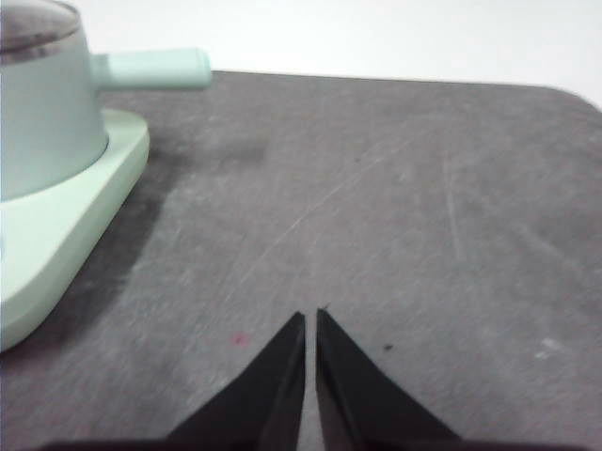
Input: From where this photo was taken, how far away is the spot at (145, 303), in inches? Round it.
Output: 11 inches
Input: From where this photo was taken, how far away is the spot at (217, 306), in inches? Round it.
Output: 11 inches
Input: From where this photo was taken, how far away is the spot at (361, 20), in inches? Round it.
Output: 25 inches
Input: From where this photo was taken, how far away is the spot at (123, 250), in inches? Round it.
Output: 12 inches
